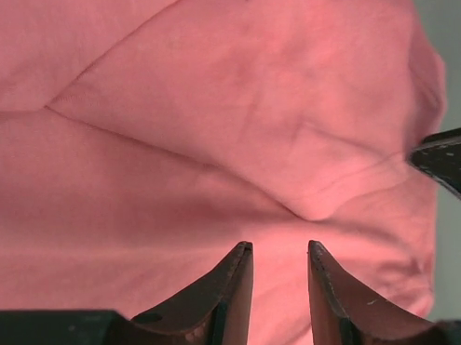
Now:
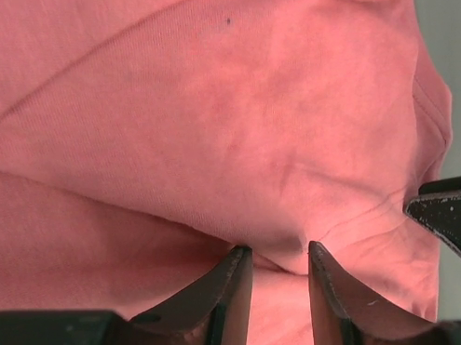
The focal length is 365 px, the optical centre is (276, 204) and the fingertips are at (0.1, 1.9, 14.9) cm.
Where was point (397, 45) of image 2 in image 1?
[392, 19]
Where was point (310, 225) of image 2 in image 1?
[317, 175]
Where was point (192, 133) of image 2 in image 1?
[219, 93]
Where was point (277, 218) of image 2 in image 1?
[289, 166]
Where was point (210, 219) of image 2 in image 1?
[234, 164]
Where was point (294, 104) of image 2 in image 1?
[303, 71]
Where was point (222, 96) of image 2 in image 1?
[243, 63]
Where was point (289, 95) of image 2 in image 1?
[298, 63]
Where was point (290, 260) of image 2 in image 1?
[300, 206]
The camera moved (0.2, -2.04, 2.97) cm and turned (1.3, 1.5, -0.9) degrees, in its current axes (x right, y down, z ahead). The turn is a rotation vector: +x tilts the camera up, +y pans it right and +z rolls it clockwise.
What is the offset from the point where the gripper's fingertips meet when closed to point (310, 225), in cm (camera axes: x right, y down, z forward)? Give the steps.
Match in image 1: (317, 175)
Lens distortion: small
Without the rotation = (317, 175) rotated by (-1.3, -1.5, 0.9) degrees = (308, 184)
Parallax in y = 184 − 225 = -41 px
Pixels from centre = 184 − 204 = -20 px
Depth = (focal length × move down − pixels from centre × move ahead) / parallax = (365 × (-2.04) − (-20) × 2.97) / (-41) = (-744.6 − (-59.4)) / (-41) = -685.2 / (-41) = 16.7 cm
Right of the camera = (x − centre x) × depth / focal length = (310 − 276) × 16.7 / 365 = 1.6 cm
Down from the camera = (y − centre y) × depth / focal length = (225 − 204) × 16.7 / 365 = 1.0 cm
From the fingertips = (right, down, depth) − fingertips = (1.6, 1.0, 16.7) − (0.1, 1.9, 14.9) = (1.5, -0.9, 1.8) cm
Is that point where the fingertips would close? no
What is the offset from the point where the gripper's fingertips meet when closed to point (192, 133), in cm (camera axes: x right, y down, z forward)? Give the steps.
Match in image 1: (219, 93)
Lens distortion: small
Without the rotation = (219, 93) rotated by (-1.3, -1.5, 0.9) degrees = (211, 101)
Parallax in y = 101 − 133 = -32 px
Pixels from centre = 101 − 204 = -103 px
Depth = (focal length × move down − pixels from centre × move ahead) / parallax = (365 × (-2.04) − (-103) × 2.97) / (-32) = (-744.6 − (-305.91)) / (-32) = -438.69 / (-32) = 13.7 cm
Right of the camera = (x − centre x) × depth / focal length = (192 − 276) × 13.7 / 365 = -3.2 cm
Down from the camera = (y − centre y) × depth / focal length = (133 − 204) × 13.7 / 365 = -2.7 cm
From the fingertips = (right, down, depth) − fingertips = (-3.2, -2.7, 13.7) − (0.1, 1.9, 14.9) = (-3.3, -4.6, -1.2) cm
Is that point where the fingertips would close? no
